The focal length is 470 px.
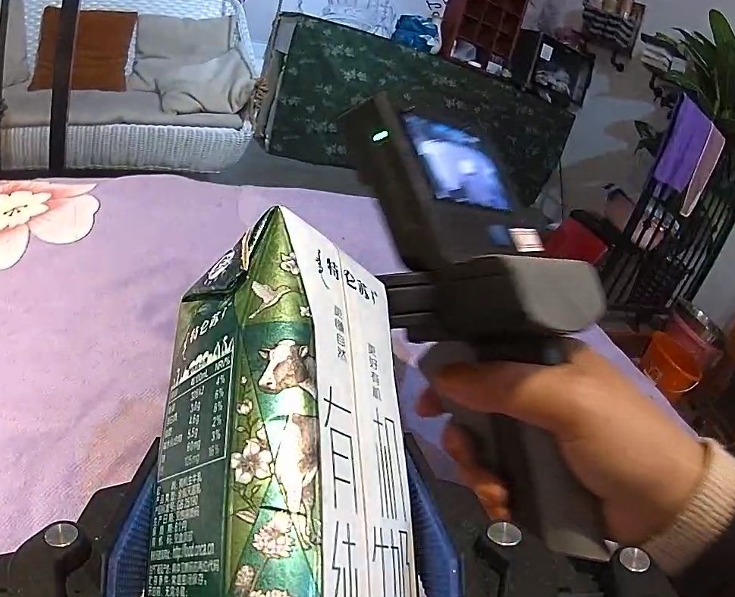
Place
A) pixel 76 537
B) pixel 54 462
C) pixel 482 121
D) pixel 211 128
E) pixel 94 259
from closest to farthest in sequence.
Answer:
pixel 76 537 < pixel 54 462 < pixel 94 259 < pixel 211 128 < pixel 482 121

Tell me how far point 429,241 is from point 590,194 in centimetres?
299.6

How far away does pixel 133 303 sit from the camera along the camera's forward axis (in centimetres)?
29.5

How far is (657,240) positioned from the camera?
1.674 metres

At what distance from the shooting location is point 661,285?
192.6cm

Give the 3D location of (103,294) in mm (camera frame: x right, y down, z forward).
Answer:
(-184, -5, 290)

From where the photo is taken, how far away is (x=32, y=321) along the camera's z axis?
0.247 meters

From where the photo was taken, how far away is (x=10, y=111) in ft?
3.338

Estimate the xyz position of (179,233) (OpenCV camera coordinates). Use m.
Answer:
(-0.159, -0.058, 0.374)

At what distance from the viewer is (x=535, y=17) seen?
8.740ft

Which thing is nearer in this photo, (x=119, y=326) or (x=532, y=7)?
(x=119, y=326)

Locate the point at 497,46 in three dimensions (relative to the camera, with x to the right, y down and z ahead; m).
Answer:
(0.914, -1.636, 2.662)

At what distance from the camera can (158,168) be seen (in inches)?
49.29

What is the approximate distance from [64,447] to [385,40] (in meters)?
2.385

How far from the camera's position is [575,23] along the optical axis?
8.639 feet

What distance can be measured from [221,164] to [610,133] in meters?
2.479

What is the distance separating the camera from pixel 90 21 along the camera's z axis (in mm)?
1275

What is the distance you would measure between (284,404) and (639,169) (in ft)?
9.711

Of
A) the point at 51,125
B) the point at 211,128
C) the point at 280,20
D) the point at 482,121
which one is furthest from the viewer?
the point at 482,121

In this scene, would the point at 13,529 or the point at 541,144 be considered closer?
the point at 13,529

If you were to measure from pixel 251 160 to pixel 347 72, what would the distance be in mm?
662

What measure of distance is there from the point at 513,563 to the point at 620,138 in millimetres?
3107

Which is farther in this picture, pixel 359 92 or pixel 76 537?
pixel 359 92
